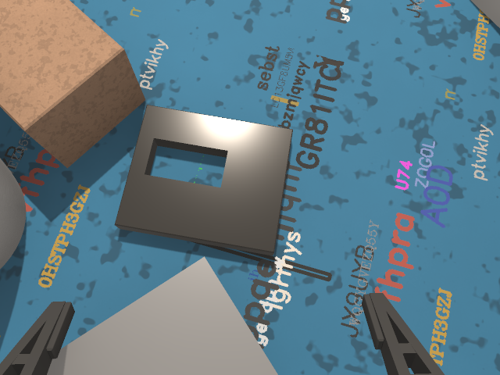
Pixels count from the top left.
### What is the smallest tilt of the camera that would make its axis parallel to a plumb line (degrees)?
17

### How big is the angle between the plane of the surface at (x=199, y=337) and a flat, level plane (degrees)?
0

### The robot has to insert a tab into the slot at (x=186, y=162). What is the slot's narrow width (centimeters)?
2.0

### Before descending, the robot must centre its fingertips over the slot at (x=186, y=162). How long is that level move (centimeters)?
7.1

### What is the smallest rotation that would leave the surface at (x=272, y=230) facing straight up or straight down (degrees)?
1

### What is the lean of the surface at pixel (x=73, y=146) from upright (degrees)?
0

